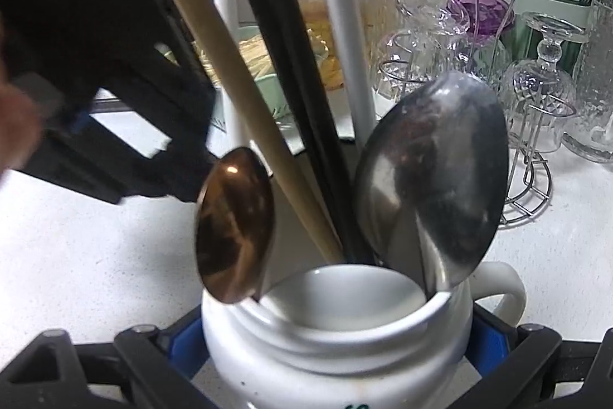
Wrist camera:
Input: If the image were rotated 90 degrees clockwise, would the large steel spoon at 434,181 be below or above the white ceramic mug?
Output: below
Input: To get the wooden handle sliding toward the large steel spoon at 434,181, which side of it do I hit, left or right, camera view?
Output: left
